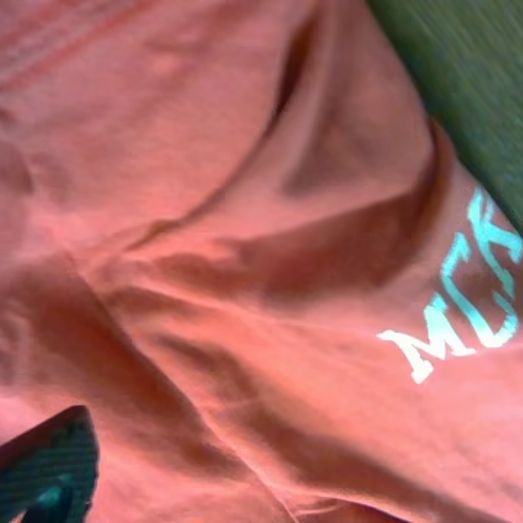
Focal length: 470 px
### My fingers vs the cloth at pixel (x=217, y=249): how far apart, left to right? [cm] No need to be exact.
left by 3 cm

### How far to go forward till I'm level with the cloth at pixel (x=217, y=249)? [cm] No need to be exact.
about 7 cm

